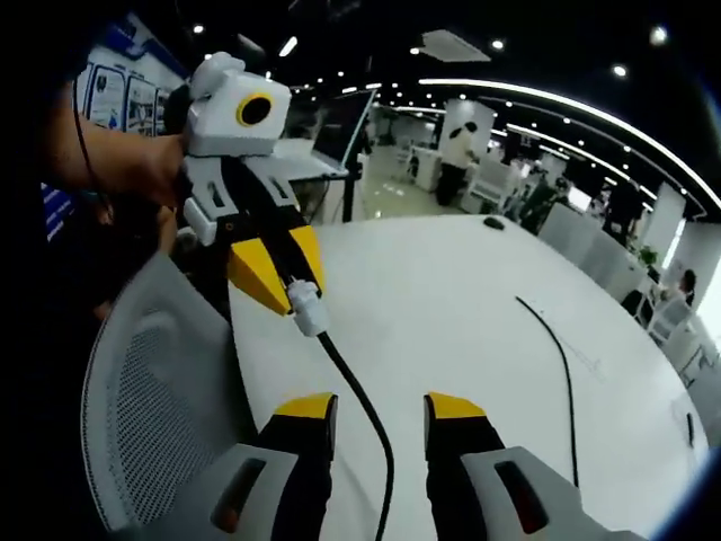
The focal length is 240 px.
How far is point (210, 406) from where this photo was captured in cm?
20.0

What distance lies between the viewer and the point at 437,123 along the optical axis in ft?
15.892

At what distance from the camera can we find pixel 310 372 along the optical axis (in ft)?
0.949

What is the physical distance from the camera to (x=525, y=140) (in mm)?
2616

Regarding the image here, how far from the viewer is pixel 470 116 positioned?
4.478m

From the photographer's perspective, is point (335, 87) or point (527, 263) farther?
point (335, 87)

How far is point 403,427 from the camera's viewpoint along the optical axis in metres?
0.244

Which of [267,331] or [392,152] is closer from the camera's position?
[267,331]

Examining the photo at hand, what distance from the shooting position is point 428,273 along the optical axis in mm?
522

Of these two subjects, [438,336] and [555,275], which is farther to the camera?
[555,275]

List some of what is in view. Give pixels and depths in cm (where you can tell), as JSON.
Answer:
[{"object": "gland", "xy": [305, 308], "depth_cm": 12.4}, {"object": "cable", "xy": [361, 396]}]

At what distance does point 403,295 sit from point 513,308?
0.258m

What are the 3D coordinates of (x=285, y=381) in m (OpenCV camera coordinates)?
(-0.108, 0.128, 0.271)

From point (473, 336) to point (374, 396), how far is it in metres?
0.211

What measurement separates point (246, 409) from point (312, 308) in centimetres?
22.5

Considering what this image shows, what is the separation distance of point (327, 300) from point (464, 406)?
1.117ft

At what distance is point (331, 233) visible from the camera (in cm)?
60.6

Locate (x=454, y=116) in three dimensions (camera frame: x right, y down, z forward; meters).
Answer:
(2.064, -4.050, 4.616)
